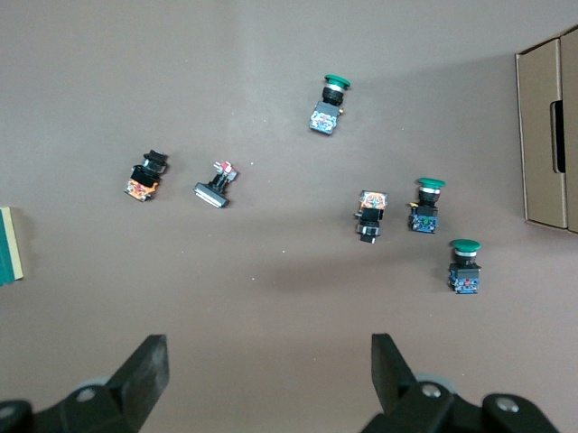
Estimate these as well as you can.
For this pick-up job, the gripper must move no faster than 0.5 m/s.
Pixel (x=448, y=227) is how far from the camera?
20.9 inches.

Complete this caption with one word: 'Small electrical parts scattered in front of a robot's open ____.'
Gripper

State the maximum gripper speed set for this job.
The maximum gripper speed is 0.5 m/s.

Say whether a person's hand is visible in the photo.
No, no hand is visible.

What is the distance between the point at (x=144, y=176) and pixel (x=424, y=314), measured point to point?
19.1 inches.

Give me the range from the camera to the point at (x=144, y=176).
20.4 inches.

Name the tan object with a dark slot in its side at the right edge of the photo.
A cardboard box

